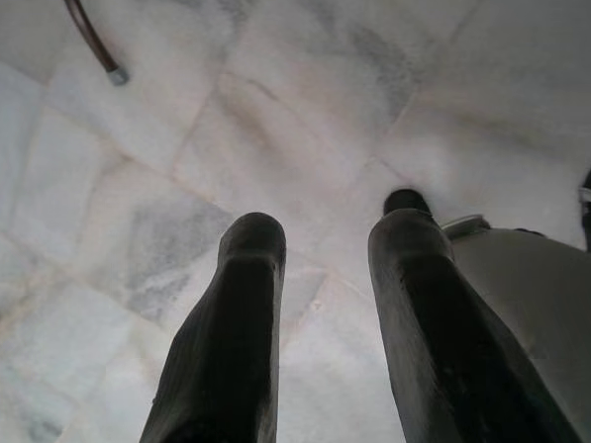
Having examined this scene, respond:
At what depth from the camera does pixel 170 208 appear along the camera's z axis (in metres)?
0.598

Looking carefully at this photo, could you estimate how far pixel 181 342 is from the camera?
0.213 feet

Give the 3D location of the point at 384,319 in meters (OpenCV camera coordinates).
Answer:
(0.020, 0.022, 0.091)

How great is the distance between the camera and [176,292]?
24.28 inches

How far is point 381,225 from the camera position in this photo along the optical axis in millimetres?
96

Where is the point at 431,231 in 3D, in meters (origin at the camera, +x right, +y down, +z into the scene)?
(0.029, 0.002, 0.085)

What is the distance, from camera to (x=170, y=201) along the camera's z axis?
59.6 centimetres

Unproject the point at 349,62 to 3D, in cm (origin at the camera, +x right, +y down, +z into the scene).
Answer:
(7.1, -20.6, 52.0)

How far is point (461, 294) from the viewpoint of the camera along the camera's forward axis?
0.065m

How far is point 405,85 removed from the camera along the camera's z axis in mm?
512

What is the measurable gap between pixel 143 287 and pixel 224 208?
186 millimetres

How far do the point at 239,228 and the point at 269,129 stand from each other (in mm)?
479

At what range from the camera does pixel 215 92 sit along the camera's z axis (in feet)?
1.838

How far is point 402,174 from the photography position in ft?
1.721

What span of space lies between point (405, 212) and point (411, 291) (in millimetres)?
32

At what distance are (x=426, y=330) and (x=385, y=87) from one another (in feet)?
1.647

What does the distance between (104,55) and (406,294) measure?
590 mm

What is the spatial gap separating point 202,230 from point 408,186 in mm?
297
